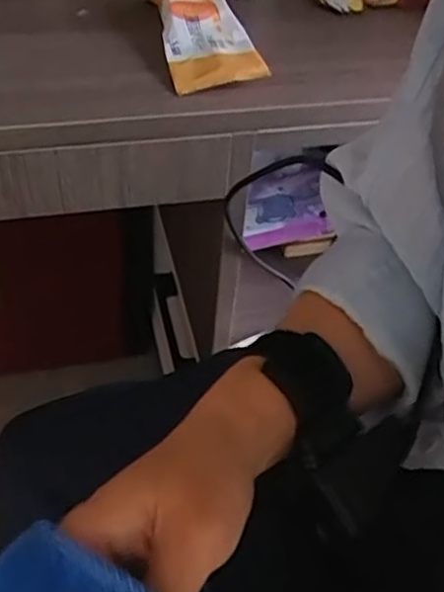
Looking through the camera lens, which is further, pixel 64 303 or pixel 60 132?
pixel 64 303

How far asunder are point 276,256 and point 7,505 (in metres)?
0.429

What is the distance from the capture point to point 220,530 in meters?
0.240

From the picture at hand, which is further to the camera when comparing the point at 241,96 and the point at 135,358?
the point at 135,358

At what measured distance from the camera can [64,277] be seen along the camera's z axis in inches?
36.17

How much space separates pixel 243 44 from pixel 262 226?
0.262 meters

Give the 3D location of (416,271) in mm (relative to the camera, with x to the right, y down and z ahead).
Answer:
(99, -13, 335)

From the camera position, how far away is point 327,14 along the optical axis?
1.979ft

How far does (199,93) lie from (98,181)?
0.099 metres

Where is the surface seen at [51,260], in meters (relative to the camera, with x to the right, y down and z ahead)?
(-0.228, -0.048, 0.877)

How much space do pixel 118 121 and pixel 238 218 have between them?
0.134 meters

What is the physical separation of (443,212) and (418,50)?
76 millimetres

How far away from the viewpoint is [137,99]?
47.1 cm

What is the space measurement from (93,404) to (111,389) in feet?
0.072

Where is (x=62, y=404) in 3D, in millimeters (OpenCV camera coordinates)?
(-142, 96, 587)

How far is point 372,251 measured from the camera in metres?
0.355

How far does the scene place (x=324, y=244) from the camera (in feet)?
2.713

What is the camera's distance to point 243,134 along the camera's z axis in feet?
1.600

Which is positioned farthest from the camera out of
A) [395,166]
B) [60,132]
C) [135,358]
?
[135,358]

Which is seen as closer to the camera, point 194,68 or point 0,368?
point 194,68

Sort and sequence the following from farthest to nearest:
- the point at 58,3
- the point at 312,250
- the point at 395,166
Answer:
the point at 312,250 > the point at 58,3 > the point at 395,166

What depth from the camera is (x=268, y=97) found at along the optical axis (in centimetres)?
48.8

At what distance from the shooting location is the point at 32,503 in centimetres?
57.2
